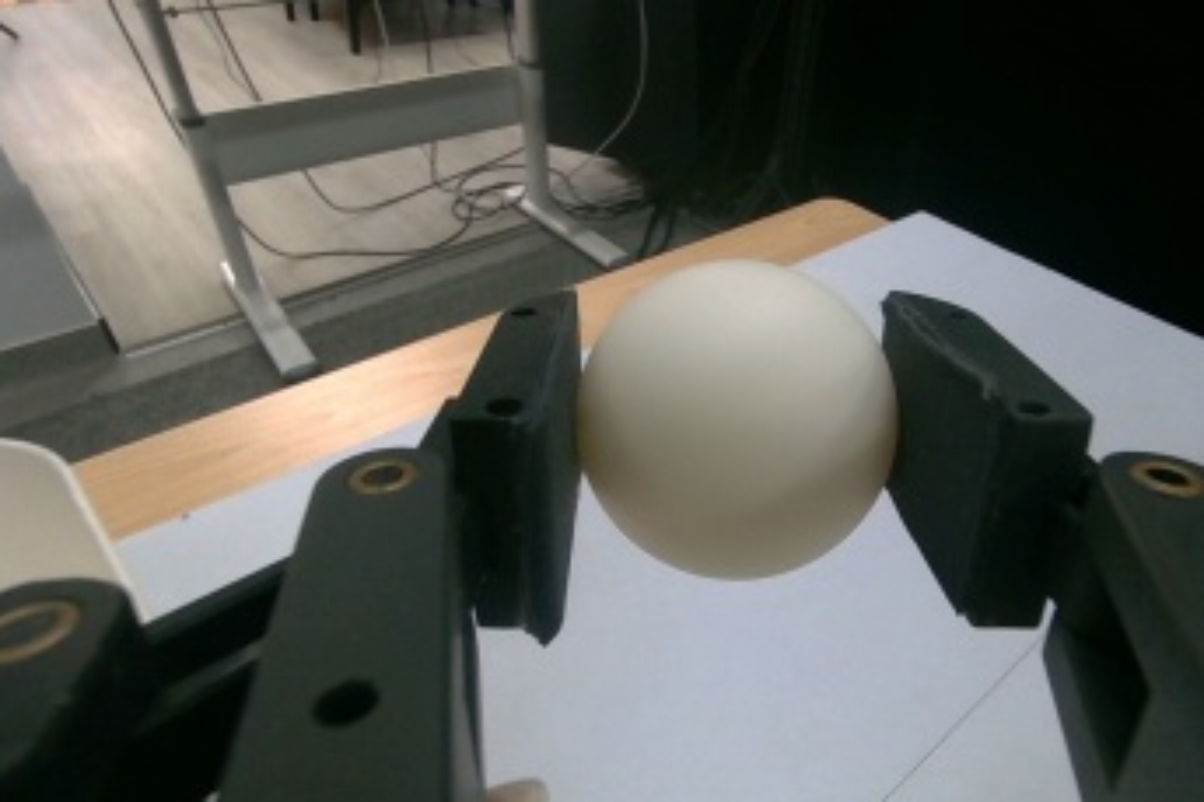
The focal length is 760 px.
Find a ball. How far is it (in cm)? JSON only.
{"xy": [736, 415], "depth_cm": 9.8}
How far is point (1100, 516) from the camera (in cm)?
7.4
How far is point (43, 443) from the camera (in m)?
1.420
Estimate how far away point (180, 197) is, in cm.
230.9
